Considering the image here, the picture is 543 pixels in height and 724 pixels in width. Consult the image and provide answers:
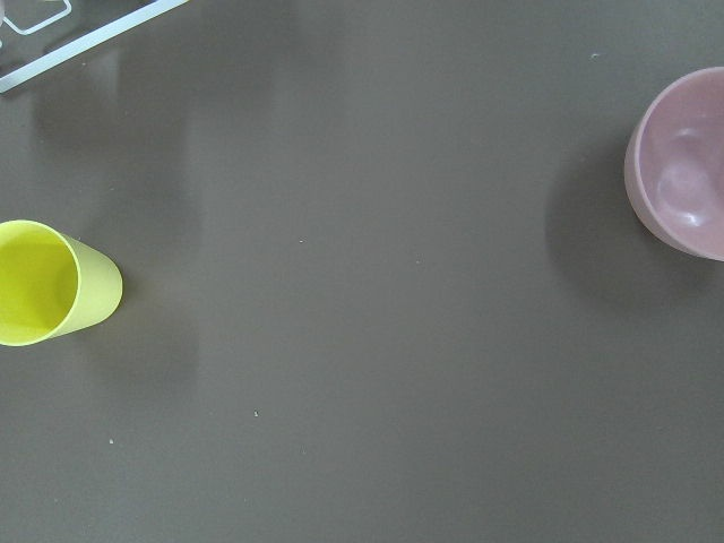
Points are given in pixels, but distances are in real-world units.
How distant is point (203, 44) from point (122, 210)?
0.469 ft

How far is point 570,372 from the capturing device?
15.47 inches

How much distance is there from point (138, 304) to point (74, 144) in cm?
13.4

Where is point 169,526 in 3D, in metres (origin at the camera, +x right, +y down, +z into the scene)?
(-0.141, 0.183, 0.382)

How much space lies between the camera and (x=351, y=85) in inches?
16.01

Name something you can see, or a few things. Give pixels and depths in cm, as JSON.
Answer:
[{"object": "yellow cup", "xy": [50, 283], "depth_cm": 38.2}]

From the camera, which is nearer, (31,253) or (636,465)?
(31,253)

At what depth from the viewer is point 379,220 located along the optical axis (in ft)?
1.311

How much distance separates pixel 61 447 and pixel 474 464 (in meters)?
0.304

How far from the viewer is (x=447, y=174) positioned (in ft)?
1.320

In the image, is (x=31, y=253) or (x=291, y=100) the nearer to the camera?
(x=31, y=253)

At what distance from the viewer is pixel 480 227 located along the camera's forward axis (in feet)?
1.312

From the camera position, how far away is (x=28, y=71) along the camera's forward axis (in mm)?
404

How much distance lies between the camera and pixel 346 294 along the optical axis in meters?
0.395

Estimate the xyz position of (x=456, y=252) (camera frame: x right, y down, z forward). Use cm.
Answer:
(7.1, -1.6, 39.8)

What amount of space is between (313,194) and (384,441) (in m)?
0.192

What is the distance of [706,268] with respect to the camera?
40.1 cm

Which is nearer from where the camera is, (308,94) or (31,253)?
(31,253)
